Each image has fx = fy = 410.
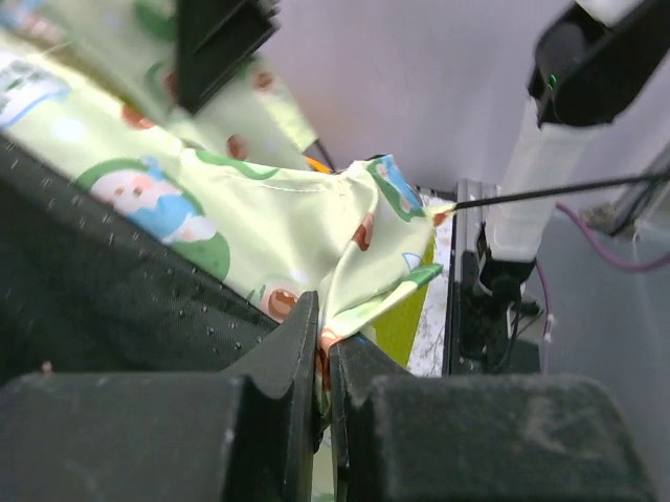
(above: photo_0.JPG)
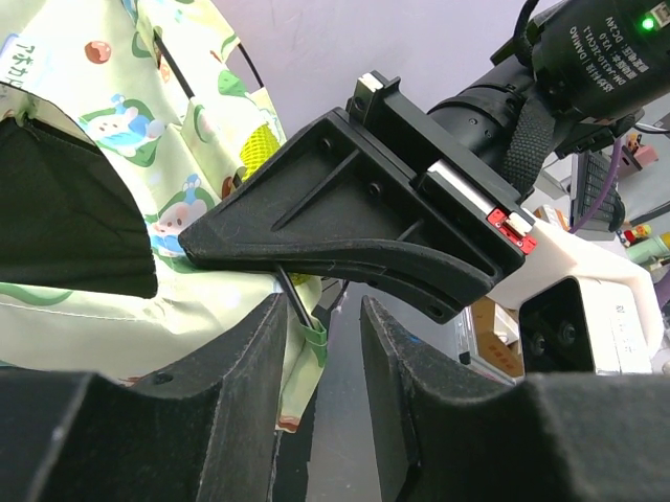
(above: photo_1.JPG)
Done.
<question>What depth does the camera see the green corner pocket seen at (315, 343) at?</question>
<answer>15.9 centimeters</answer>
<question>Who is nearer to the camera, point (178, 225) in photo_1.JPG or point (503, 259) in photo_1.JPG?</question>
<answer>Point (503, 259) in photo_1.JPG</answer>
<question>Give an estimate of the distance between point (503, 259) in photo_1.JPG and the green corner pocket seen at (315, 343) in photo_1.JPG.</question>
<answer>7.8 centimeters</answer>
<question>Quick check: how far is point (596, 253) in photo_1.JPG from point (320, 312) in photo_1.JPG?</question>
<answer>55.4 centimeters</answer>
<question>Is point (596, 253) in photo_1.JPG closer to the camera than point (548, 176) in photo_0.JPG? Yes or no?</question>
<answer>Yes</answer>
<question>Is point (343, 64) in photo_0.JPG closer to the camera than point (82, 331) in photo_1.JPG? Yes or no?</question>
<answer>No</answer>
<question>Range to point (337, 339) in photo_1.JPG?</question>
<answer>68.9 centimeters</answer>
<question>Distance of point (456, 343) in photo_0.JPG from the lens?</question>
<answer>59.1 centimeters</answer>
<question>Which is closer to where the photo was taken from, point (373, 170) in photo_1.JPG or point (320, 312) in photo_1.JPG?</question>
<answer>Point (373, 170) in photo_1.JPG</answer>
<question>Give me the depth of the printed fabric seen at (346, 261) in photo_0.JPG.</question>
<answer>12.9 centimeters</answer>
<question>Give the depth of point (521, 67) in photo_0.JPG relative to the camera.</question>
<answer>62.2 centimeters</answer>
